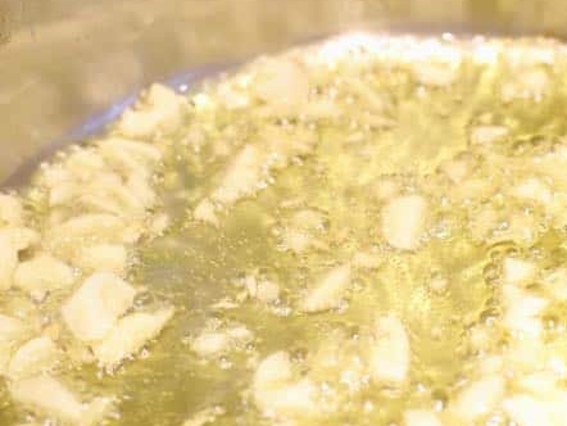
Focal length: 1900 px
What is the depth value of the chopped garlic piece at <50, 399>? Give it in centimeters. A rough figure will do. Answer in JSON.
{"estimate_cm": 26}

